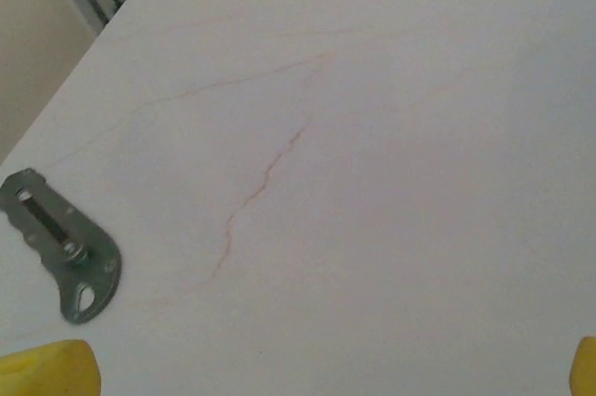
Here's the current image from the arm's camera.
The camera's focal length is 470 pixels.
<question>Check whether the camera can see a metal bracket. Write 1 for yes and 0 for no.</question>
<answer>1</answer>
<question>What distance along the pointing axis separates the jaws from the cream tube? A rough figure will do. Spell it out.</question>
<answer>Cream tube not visible</answer>
